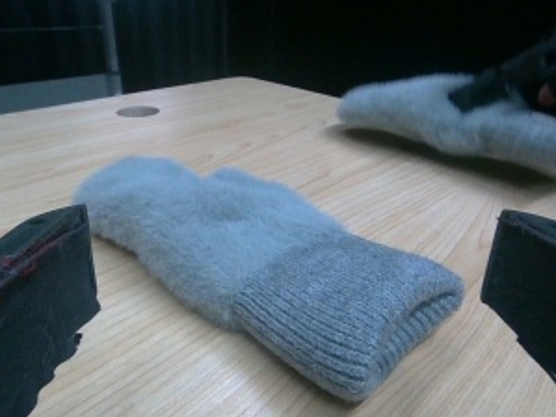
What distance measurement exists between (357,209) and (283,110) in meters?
0.26

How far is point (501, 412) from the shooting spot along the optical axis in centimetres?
15.4

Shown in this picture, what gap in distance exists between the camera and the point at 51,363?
0.238ft

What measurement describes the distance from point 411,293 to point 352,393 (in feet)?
0.15

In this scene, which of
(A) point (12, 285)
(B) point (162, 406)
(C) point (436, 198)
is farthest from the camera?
(C) point (436, 198)

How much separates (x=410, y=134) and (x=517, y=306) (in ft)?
1.04

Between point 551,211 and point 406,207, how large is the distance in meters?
0.11

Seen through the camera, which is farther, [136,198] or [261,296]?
[136,198]

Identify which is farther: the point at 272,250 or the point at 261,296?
the point at 272,250

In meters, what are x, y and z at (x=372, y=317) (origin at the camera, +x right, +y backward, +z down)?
(0.034, -0.147, 0.039)

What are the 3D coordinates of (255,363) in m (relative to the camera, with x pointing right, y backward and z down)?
(-0.009, -0.165, 0.064)

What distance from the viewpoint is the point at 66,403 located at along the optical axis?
142 millimetres

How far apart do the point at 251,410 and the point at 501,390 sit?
98 millimetres

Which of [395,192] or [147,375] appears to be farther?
[395,192]

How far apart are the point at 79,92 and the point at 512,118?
1312mm

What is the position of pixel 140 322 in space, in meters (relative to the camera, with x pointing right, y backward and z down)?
(-0.063, -0.181, 0.052)

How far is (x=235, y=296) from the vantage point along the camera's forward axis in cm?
17.4

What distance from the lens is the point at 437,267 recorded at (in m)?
0.18

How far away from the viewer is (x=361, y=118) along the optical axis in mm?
405

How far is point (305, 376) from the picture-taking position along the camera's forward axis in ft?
0.49

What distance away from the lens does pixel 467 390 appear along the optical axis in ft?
0.53

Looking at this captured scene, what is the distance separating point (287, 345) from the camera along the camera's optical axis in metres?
0.15

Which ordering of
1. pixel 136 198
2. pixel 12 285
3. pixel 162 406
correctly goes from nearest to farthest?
pixel 12 285, pixel 162 406, pixel 136 198
